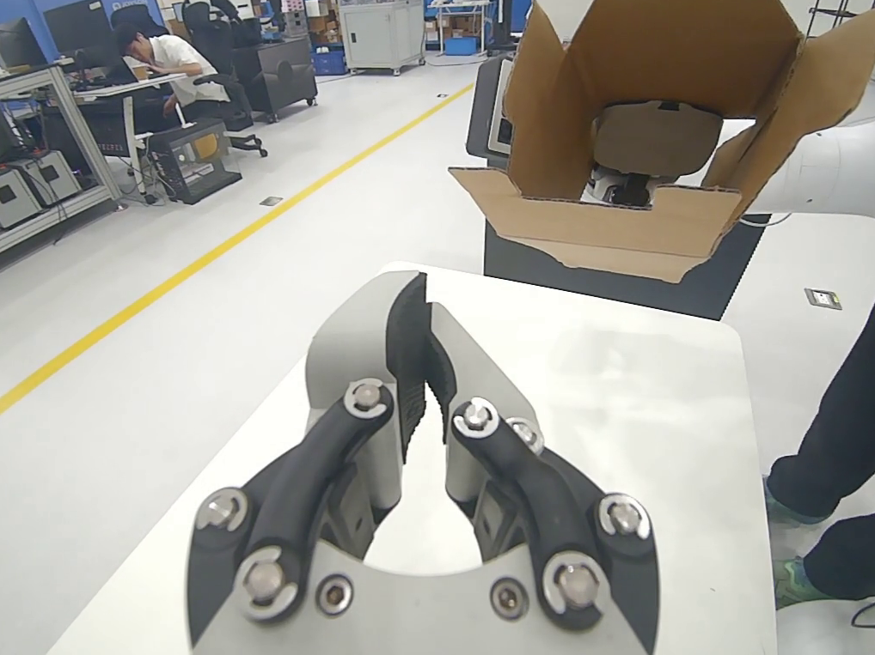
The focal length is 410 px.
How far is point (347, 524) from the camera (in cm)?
8.0
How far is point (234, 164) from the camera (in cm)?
310.0
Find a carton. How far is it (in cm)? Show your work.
Location: (670, 10)
Endpoints: (526, 28), (787, 156)
Apparent size = sqrt((787 - 526)^2 + (156 - 28)^2) = 291 px
Physical size: about 9.7 cm
Depth = focal length * physical size / apparent size = 410 * 9.7 / 291 = 13.7 cm
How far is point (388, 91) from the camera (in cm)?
469.0
